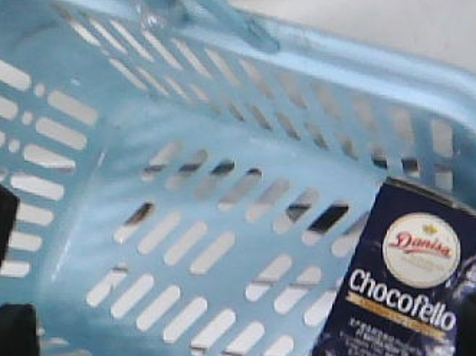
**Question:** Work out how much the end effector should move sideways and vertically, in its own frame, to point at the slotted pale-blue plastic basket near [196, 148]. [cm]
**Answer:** 2.4 left, 6.7 down

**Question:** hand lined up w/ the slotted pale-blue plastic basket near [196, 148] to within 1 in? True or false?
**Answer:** False

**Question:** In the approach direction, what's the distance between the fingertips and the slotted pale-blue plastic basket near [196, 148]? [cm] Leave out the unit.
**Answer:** 30.1

